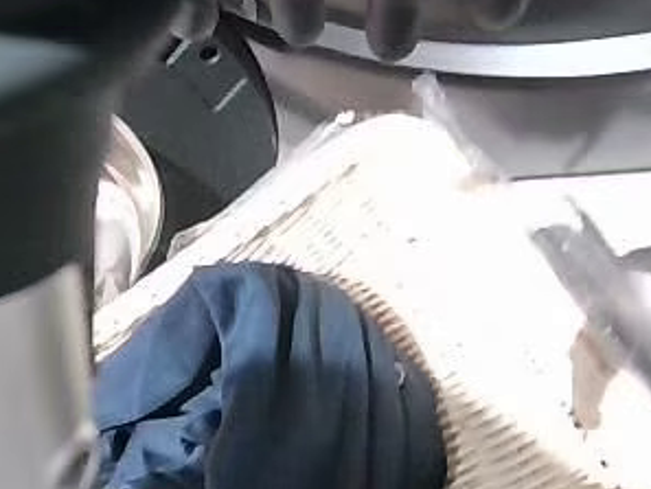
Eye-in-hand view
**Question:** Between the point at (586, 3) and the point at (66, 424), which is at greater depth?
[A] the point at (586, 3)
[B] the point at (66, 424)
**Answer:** A

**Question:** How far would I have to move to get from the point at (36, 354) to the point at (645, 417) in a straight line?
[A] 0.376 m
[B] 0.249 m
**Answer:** B

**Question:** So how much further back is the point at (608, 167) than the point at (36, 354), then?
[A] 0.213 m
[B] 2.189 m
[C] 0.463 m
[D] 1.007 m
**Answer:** C

